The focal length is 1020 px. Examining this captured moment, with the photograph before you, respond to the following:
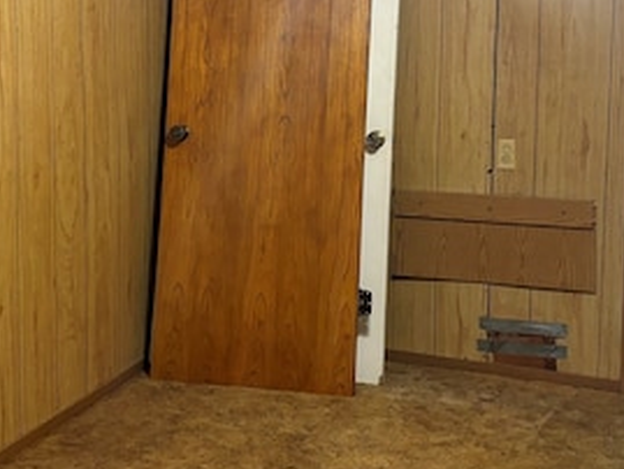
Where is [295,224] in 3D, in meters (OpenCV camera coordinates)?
(-0.06, -0.04, 3.73)

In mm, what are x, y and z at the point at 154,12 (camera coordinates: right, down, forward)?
(-592, -830, 3740)

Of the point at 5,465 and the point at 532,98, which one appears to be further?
the point at 532,98

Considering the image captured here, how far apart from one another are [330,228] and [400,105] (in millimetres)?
587

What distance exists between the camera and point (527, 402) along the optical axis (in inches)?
148

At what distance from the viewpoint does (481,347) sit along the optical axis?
4.01 metres

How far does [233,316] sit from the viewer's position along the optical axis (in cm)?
381

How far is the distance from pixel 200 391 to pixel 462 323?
104 centimetres

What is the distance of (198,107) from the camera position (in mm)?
3750

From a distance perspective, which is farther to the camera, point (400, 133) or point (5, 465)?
point (400, 133)

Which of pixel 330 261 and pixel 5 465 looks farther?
pixel 330 261

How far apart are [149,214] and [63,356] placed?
702 mm

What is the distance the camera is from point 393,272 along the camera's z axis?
4.04 meters

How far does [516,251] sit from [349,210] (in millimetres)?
679

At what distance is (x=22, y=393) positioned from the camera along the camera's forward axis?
127 inches

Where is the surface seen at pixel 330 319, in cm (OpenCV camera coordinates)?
(6, 30, 374)

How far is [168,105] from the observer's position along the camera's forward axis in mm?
3776

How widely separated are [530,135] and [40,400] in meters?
1.96

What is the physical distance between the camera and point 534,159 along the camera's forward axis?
12.5 feet

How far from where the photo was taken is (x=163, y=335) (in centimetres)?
388

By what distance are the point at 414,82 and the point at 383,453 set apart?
1390 mm
